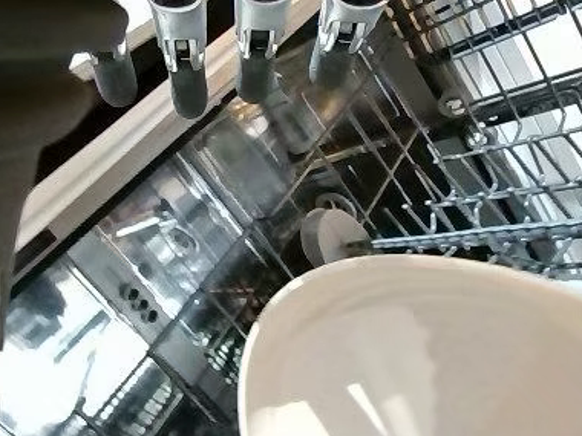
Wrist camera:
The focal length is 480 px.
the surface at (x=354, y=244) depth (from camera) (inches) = 15
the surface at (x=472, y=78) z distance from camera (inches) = 21
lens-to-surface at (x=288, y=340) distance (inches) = 7
